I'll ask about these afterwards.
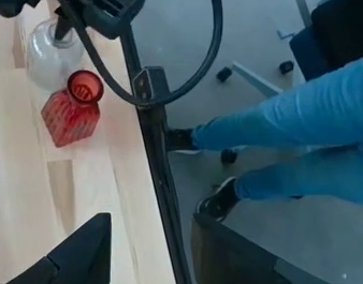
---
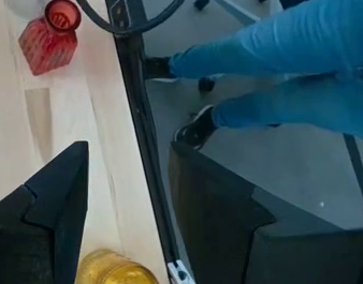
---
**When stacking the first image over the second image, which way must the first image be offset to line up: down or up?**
up

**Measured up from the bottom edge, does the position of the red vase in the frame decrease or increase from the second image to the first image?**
decrease

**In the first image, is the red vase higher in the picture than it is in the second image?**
no

